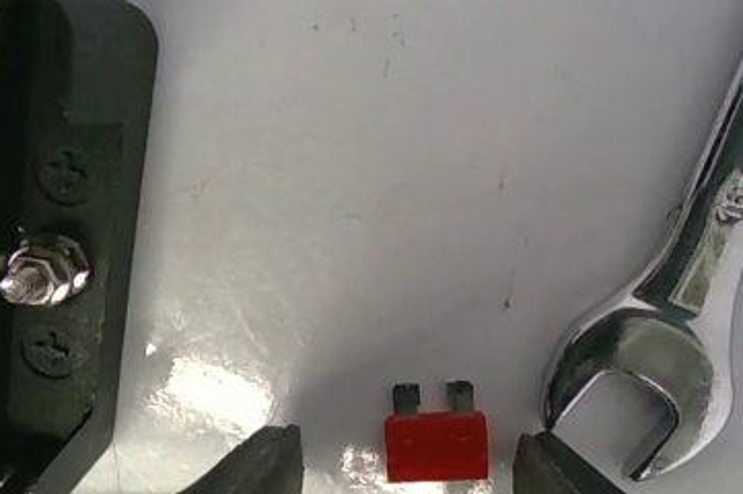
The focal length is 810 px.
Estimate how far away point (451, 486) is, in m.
0.155
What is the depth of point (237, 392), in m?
0.150
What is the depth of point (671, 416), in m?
0.142
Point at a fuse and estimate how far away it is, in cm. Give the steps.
Pixel: (437, 443)
Edges: (383, 432), (486, 432)
Apparent span = 486 - 383 = 103 px
Physical span ~ 1.9 cm
Distance = focal length * physical span / apparent span = 810 * 1.9 / 103 = 14.9 cm
